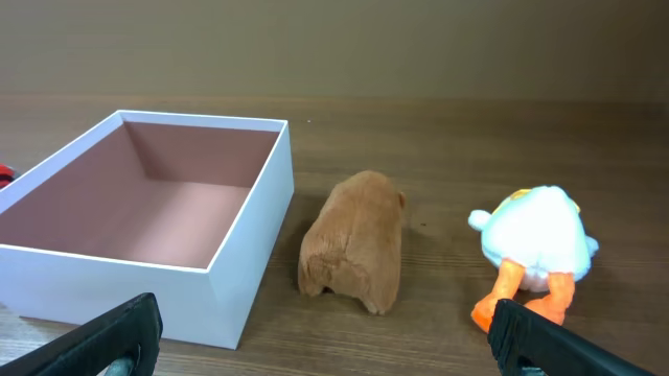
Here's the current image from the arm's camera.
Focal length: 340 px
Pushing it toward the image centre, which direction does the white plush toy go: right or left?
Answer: Left
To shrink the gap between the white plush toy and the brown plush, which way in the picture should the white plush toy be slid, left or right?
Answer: Left
